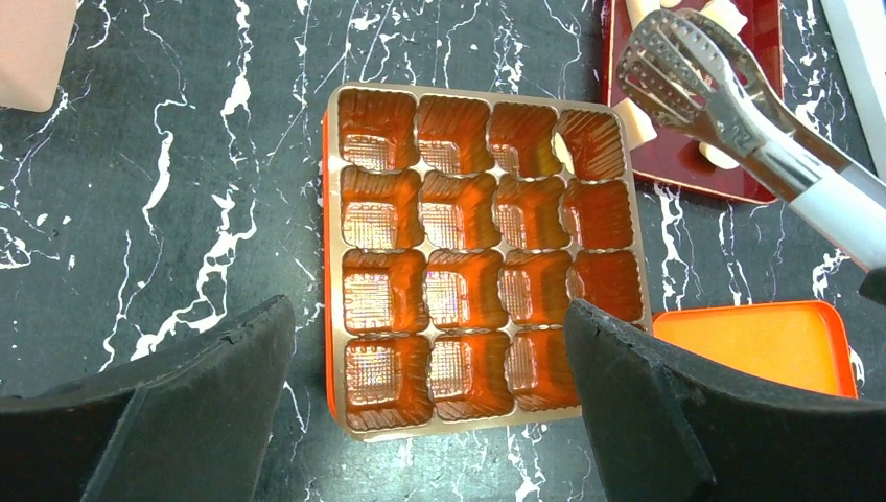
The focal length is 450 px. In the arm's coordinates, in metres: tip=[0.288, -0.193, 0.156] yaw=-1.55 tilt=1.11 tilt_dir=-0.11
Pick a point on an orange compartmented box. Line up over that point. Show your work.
Orange compartmented box: pixel (450, 307)
Spot straight below the gripper: (375, 328)
Error right in the picture ≈ 0.046 m
Error up in the picture ≈ 0.014 m
Picture right, in the arm's axes = (cos(yaw), sin(yaw)) = (cos(-1.55), sin(-1.55)) = (0.021, -1.000)
Picture up, in the arm's axes = (-sin(yaw), cos(yaw)) = (1.000, 0.021)
Move = error right * picture right + error up * picture up = 0.046 * (0.021, -1.000) + 0.014 * (1.000, 0.021) = (0.015, -0.046) m
New position = tip + move = (0.288, -0.193) + (0.015, -0.046) = (0.303, -0.239) m
Distance to move = sqrt(0.015^2 + (-0.046)^2) = 0.048 m
Already lined up (within 0.02 m)? 0.048 >= 0.02, so no
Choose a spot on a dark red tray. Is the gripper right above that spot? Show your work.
Dark red tray: pixel (669, 161)
Spot straight below the gripper: (375, 328)
Error right in the picture ≈ 0.231 m
Error up in the picture ≈ 0.135 m
Picture right, in the arm's axes = (cos(yaw), sin(yaw)) = (cos(-1.55), sin(-1.55)) = (0.021, -1.000)
Picture up, in the arm's axes = (-sin(yaw), cos(yaw)) = (1.000, 0.021)
Move = error right * picture right + error up * picture up = 0.231 * (0.021, -1.000) + 0.135 * (1.000, 0.021) = (0.140, -0.228) m
New position = tip + move = (0.288, -0.193) + (0.140, -0.228) = (0.428, -0.421) m
Distance to move = sqrt(0.140^2 + (-0.228)^2) = 0.268 m
Lined up (within 0.02 m)? 0.268 >= 0.02, so no
